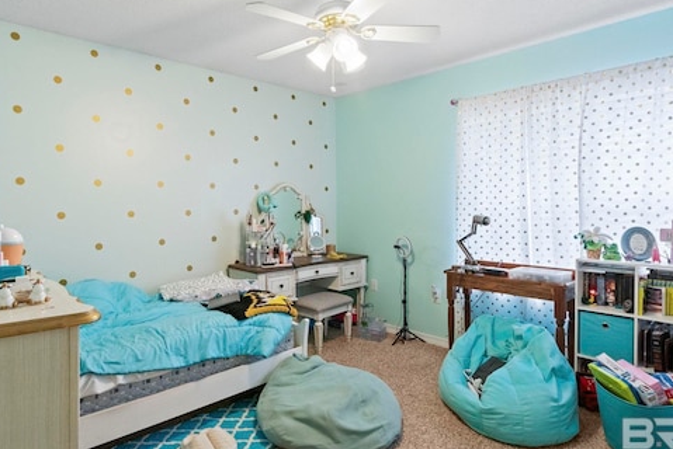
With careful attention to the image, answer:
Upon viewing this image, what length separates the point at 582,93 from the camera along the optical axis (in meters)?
2.92

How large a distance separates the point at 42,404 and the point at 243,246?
2707 millimetres

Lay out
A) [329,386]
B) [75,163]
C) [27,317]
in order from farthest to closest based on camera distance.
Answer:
[75,163], [329,386], [27,317]

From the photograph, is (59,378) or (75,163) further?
(75,163)

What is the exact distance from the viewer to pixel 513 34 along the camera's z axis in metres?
2.95

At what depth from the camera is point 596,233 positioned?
9.21ft

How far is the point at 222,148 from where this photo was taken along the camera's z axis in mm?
3642

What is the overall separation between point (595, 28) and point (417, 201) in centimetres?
180

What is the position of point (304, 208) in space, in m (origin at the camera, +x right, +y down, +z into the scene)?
(-0.34, -0.17, 4.25)

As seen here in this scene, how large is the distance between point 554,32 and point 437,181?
139cm

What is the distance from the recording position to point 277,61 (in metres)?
3.35

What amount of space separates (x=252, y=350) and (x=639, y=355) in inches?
89.5

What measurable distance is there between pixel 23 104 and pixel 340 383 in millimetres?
2651

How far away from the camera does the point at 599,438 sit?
7.59 feet

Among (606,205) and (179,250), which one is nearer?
(606,205)

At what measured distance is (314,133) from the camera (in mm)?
4370

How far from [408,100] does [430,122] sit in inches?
13.3

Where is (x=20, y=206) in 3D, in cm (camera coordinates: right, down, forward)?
(-206, -12, 260)

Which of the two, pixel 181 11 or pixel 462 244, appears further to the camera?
pixel 462 244

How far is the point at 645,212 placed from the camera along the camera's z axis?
8.93ft

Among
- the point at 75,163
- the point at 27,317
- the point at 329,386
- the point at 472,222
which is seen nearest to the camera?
the point at 27,317

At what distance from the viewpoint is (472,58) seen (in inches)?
135

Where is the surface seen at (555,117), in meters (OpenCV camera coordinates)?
(1.55, -0.77, 3.04)
